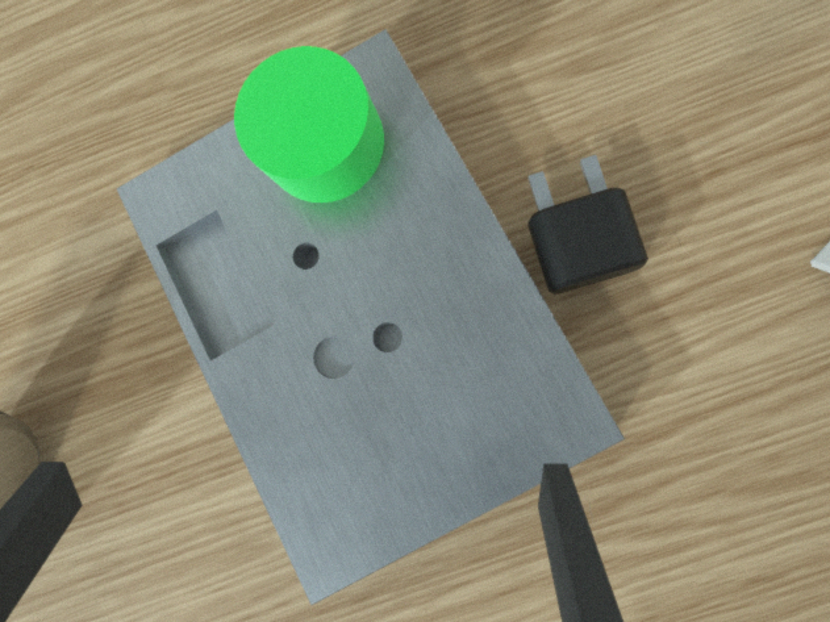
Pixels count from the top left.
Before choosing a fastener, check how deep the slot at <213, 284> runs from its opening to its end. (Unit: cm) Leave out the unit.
0.7
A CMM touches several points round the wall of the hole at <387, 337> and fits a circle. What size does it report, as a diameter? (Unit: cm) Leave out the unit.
1.2
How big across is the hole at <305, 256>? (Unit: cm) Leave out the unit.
1.1
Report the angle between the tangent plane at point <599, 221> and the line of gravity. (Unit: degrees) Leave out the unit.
90
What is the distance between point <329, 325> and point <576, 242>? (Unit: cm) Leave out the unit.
10.2
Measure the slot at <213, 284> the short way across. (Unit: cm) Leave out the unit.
3.0
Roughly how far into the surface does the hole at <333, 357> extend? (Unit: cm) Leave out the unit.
0.4
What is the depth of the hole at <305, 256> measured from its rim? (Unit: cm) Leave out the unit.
1.4
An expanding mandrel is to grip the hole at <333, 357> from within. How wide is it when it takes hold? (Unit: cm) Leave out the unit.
1.7
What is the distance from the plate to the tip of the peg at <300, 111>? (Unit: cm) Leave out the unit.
2.9
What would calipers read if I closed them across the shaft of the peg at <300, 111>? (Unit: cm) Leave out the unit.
5.1
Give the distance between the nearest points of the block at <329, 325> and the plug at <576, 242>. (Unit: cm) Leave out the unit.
0.5
